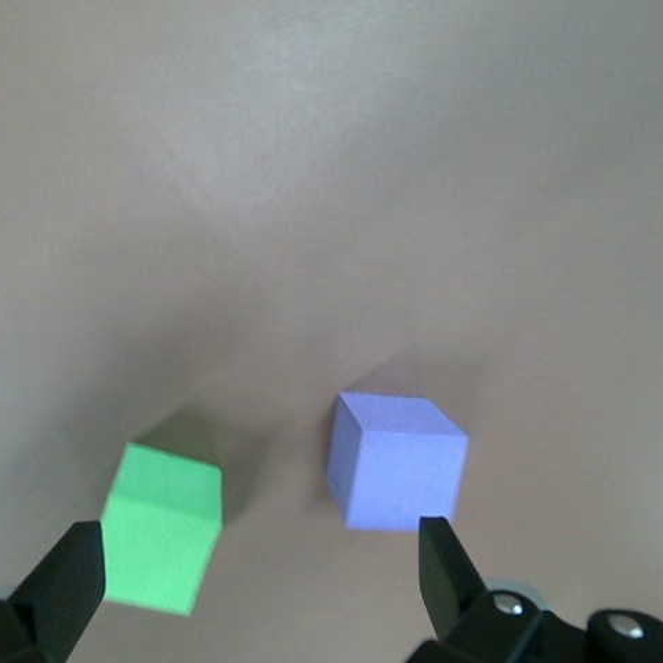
Lining my fingers up with the green block at 163,532 takes a sideways move of 58 mm to the left.
Distance from the fingertips to the purple cube at 398,460: 140 mm.
In the gripper's forward direction, the gap from the tips to the green block at 163,532 measures 108 mm.
